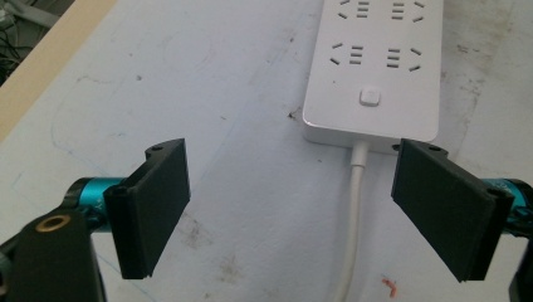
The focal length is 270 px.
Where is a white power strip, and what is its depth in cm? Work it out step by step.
Pixel: (375, 84)
Opposite edges: (311, 72), (439, 77)
Apparent span = √((439 - 311)² + (77 - 72)²) = 128 px
Real span ≈ 8.5 cm
Distance from the camera = focal length × real span / apparent span = 270 × 8.5 / 128 = 17.9 cm
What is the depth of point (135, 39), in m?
0.281
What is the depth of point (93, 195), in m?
0.077
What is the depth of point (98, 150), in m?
0.243
